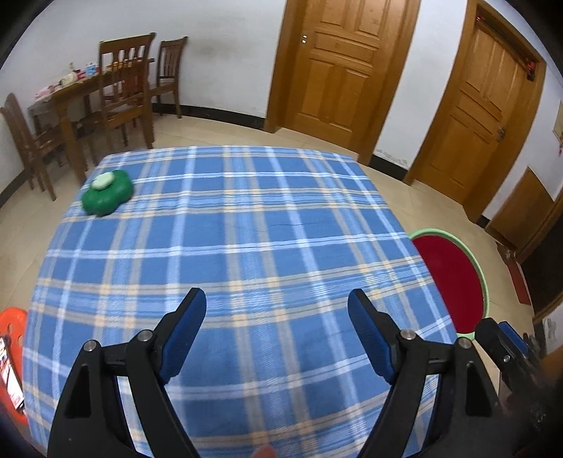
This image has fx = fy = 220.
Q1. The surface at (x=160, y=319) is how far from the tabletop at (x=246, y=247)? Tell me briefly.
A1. Looks like 0.126 m.

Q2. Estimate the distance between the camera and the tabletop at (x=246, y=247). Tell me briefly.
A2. Approximately 0.248 m.

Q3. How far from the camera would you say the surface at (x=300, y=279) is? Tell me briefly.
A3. 0.230 m.

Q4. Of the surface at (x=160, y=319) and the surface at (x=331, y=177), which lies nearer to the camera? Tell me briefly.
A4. The surface at (x=160, y=319), it seems.

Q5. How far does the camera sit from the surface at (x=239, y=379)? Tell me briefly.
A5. About 0.152 m.

